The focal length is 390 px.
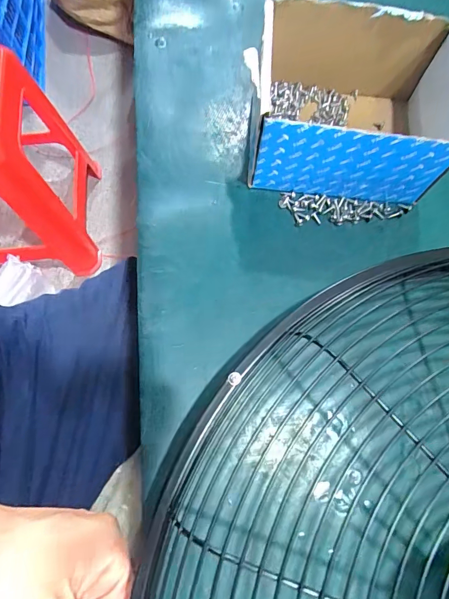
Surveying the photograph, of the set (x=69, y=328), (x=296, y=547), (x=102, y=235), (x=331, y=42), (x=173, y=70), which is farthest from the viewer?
(x=102, y=235)

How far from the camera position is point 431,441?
0.812ft

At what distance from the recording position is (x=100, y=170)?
1.124 m

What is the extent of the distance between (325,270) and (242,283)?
60mm

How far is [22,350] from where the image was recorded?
1.266 ft

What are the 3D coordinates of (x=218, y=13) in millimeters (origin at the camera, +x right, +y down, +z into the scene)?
(-5, -262, 346)

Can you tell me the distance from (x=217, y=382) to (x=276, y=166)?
151mm

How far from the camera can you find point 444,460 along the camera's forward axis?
245mm

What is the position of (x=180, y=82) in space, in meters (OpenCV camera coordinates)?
(-0.037, -0.184, 0.321)

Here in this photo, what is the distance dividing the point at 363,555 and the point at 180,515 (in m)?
0.107

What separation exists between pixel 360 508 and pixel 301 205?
20.3cm

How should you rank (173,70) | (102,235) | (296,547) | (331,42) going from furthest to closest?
(102,235)
(173,70)
(331,42)
(296,547)

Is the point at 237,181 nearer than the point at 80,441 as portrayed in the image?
Yes

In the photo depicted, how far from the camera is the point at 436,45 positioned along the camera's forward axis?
0.873ft

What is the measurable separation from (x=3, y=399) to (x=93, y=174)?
90.5 cm

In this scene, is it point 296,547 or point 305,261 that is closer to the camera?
point 296,547

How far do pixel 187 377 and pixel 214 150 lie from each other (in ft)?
0.592

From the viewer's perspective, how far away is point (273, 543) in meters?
0.227

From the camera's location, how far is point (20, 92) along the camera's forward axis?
0.767 metres

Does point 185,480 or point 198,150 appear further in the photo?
point 198,150

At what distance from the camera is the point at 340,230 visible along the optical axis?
0.929ft

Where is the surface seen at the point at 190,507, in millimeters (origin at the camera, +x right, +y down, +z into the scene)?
(-20, 122, 230)

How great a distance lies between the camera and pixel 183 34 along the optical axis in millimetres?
332
